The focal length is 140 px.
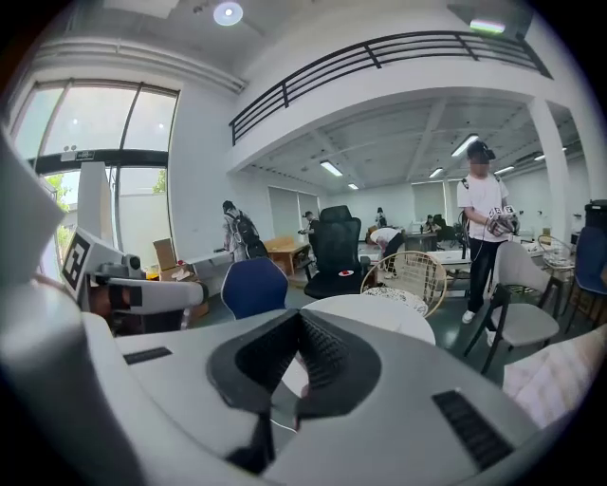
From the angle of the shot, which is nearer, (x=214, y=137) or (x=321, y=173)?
(x=214, y=137)

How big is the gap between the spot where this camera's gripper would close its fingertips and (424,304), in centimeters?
90.3

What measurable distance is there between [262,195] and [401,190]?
5.259 m

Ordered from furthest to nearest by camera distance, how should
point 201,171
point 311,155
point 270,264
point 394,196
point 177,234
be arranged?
point 394,196 → point 311,155 → point 201,171 → point 177,234 → point 270,264

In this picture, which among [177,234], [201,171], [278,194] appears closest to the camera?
[177,234]

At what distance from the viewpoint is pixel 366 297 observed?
1.809 feet

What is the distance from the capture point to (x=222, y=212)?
265.4cm

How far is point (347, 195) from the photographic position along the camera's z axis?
6.007m

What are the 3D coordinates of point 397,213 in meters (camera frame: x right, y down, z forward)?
(3.871, -1.140, 5.145)

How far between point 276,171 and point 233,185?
141.5 cm

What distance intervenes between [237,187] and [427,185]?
6.552 metres

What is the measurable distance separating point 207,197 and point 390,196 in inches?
241.73

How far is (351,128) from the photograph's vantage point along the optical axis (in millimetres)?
2067

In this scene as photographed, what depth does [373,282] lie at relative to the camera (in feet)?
5.267

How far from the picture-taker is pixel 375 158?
334.6cm

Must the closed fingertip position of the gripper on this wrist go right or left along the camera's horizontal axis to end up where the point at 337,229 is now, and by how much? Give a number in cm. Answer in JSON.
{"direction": "right", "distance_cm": 37.3}

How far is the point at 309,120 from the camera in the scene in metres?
1.536

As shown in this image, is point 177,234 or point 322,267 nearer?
point 322,267

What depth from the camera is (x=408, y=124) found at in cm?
176.8

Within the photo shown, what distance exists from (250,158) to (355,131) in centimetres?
195.2

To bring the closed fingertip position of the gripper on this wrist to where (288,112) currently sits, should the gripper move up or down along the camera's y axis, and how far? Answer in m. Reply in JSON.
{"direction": "up", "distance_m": 1.907}

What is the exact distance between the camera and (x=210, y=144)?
2.326 metres

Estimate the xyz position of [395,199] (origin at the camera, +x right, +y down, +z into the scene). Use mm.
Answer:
(3778, -1673, 5084)

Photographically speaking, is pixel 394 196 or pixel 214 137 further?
pixel 394 196

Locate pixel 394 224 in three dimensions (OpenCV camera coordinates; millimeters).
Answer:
(3779, -689, 5314)

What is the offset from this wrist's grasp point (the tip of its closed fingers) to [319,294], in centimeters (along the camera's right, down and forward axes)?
(14.2, 38.1, 100.8)

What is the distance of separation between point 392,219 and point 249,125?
18.980 ft
